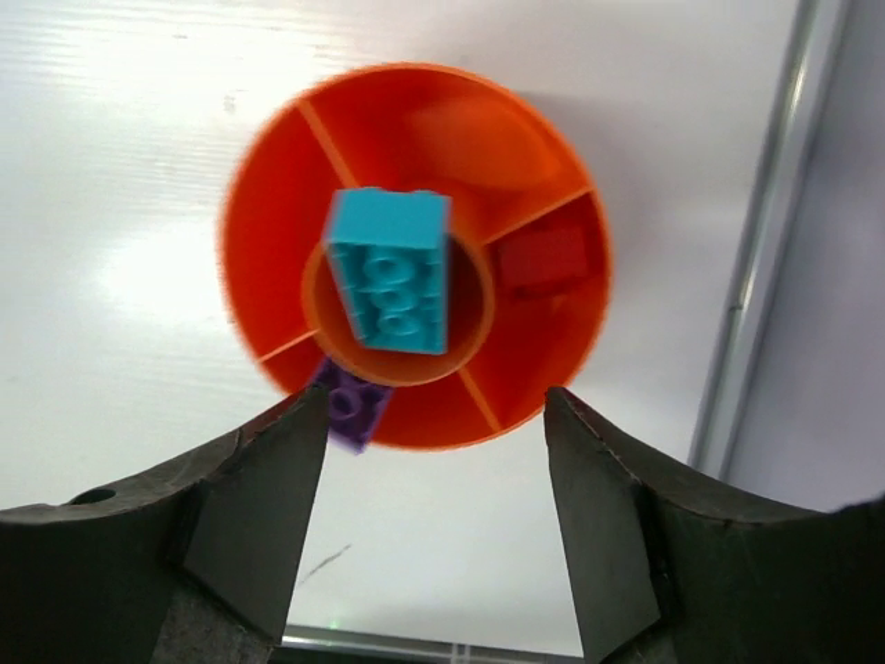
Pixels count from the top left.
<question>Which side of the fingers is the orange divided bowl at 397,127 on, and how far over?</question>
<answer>0.8 inches to the left</answer>
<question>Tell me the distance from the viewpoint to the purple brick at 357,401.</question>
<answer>around 8.5 inches</answer>
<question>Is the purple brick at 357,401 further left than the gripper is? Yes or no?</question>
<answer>yes</answer>
